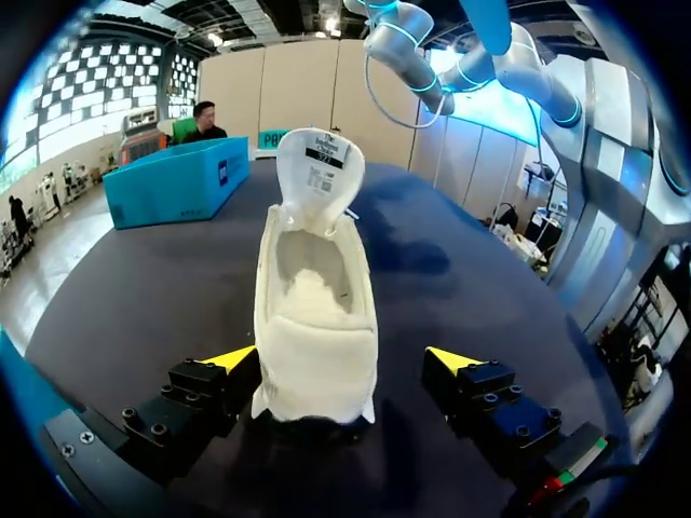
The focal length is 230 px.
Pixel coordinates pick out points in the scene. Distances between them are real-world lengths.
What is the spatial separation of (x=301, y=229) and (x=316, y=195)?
0.117ft

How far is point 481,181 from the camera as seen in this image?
218.2 cm

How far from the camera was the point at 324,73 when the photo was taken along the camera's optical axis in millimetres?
1623

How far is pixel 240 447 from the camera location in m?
0.11

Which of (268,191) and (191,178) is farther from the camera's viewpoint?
(268,191)

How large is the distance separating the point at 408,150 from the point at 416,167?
0.643ft

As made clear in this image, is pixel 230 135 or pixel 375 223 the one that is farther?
pixel 230 135

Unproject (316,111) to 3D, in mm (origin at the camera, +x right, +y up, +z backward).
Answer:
(-262, 1507, -1876)

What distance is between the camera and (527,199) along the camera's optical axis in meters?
2.03

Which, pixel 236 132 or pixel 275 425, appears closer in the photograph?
pixel 275 425

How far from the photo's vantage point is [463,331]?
22.7 cm

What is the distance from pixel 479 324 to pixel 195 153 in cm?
51.4

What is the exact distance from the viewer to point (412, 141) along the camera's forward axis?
6.434 feet

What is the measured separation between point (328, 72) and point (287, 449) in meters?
2.47

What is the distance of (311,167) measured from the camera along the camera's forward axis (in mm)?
176

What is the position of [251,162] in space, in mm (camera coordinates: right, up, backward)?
(-400, 443, -861)

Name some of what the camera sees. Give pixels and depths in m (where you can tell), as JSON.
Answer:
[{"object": "tongue", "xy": [321, 174], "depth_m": 0.178}, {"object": "shoe", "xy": [315, 313]}]

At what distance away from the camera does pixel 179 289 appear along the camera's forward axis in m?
0.23
